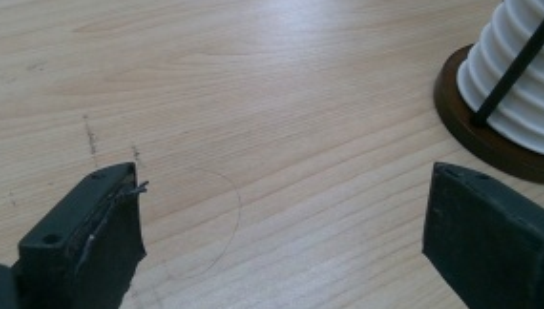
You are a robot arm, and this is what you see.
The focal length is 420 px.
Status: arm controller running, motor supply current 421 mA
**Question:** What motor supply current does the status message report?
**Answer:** The reported motor supply current is 421 mA.

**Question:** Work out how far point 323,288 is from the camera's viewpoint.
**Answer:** Approximately 0.183 metres.

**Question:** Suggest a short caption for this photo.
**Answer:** Open gripper above a wooden surface

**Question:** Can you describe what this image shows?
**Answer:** Two dark gripper jaws reach in over a light wood-grain surface, with a white ribbed object on a round dark brown base at the upper right.

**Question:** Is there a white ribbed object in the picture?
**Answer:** Yes, there is

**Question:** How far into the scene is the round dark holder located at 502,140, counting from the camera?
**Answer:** Approximately 0.233 metres.

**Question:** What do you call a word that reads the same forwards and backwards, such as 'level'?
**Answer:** A word like that is called a palindrome.

